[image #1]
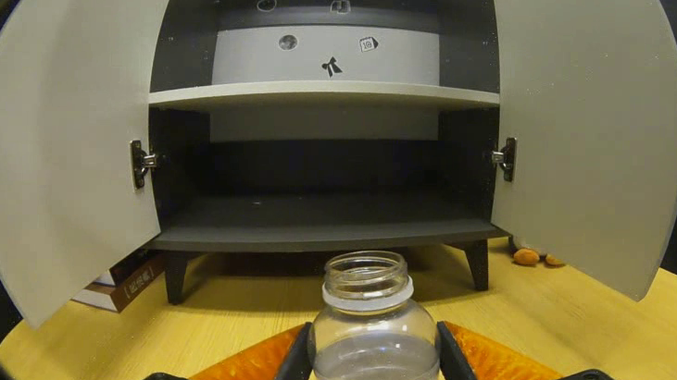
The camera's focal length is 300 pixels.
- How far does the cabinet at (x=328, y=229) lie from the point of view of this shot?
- The camera is 35.9 cm from the cabinet at (x=328, y=229).
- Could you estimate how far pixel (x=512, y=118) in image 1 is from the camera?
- Its depth is about 30.6 cm.
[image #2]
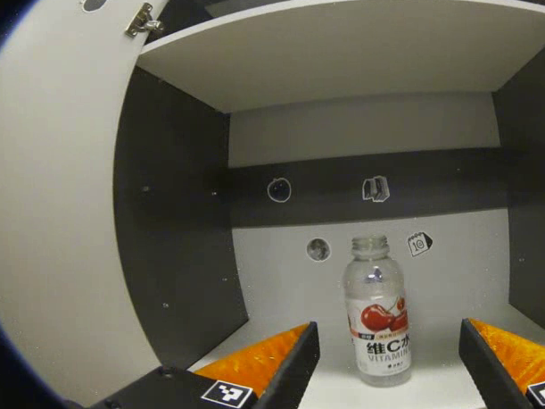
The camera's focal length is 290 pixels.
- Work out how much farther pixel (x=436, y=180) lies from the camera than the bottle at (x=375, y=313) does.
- About 14.3 cm further away.
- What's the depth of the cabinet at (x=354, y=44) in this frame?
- The camera is 26.3 cm from the cabinet at (x=354, y=44).
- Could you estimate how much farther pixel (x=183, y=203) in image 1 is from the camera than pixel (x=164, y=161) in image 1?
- Around 8.1 cm, I think.
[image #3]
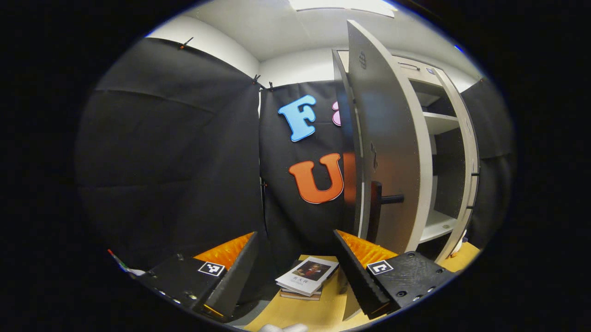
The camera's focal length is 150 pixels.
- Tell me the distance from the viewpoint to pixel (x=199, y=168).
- Pixel (x=199, y=168) sits about 22.3 cm away.
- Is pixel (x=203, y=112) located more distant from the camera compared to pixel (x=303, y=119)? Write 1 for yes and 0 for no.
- 0
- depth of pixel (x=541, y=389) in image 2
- Roughly 3.9 cm.
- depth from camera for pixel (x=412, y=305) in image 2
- Maybe 38.7 cm.
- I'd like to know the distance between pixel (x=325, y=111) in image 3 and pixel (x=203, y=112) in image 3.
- That's roughly 28.6 cm.
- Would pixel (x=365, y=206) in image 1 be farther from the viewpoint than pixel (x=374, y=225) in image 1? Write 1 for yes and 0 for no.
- 1
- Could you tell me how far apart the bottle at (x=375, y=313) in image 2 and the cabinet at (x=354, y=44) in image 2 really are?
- It's about 31.8 cm.
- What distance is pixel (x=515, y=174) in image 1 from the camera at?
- The depth is 30.5 cm.
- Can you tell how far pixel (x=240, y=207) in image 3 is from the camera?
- Around 30.7 cm.
